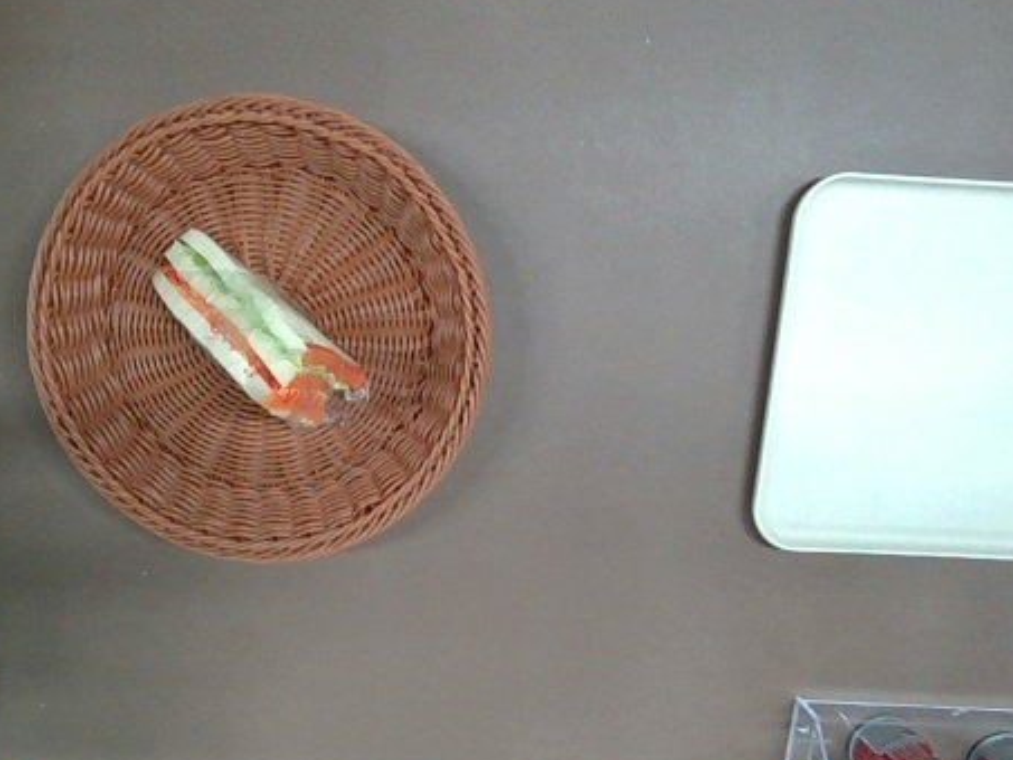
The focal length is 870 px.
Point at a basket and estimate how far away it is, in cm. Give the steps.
Pixel: (117, 437)
Edge pixels: (258, 97), (258, 559)
Size in pixels = 559 − 97 = 462 px
True size ≈ 29.2 cm
Distance = focal length × true size / size in pixels = 870 × 29.2 / 462 = 55.0 cm
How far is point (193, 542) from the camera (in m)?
0.58
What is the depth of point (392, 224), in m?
0.57
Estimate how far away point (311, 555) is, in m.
0.58
